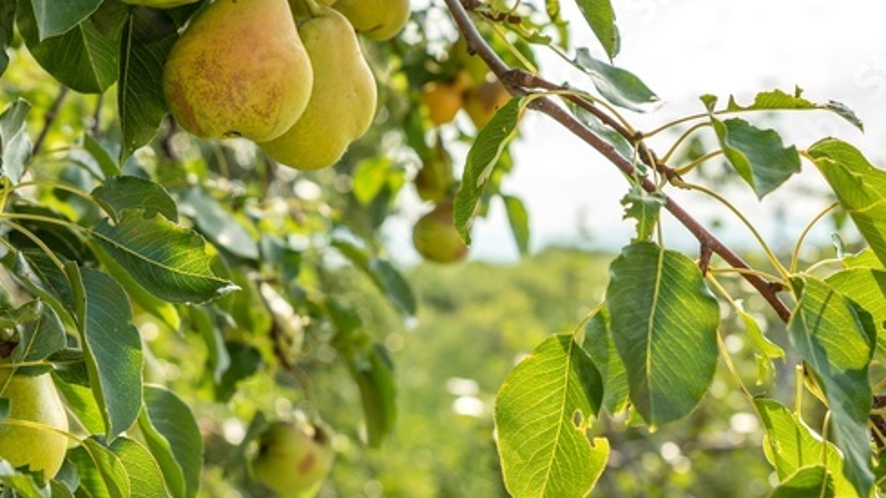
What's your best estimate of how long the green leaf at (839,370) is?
88 millimetres
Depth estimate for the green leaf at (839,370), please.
744 millimetres
